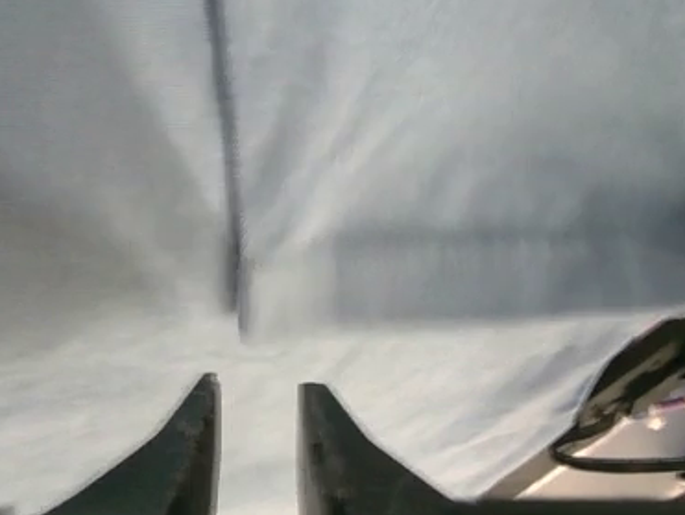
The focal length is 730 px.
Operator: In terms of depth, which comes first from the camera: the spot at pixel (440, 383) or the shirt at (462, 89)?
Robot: the shirt at (462, 89)
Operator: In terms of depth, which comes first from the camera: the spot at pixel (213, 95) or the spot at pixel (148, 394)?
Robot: the spot at pixel (213, 95)
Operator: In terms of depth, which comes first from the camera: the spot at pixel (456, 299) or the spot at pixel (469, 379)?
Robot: the spot at pixel (456, 299)
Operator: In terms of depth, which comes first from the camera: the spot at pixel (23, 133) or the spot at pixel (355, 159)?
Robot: the spot at pixel (23, 133)
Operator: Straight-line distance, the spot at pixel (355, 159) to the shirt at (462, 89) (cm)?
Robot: 3.0 centimetres
